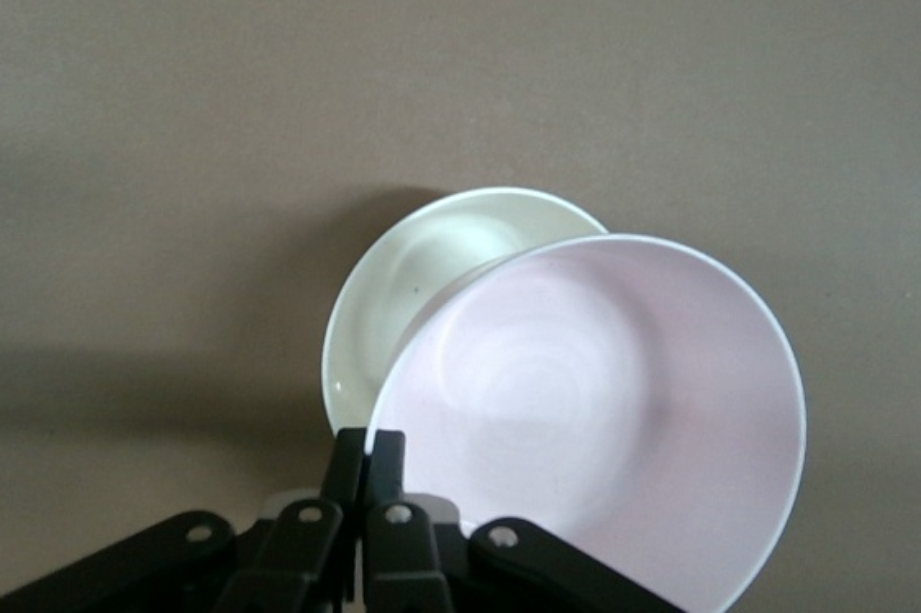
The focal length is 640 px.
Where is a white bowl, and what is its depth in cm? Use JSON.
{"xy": [476, 228], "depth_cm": 23.4}
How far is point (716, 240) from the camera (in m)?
0.275
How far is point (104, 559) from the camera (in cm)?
10.5
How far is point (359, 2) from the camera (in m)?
0.230
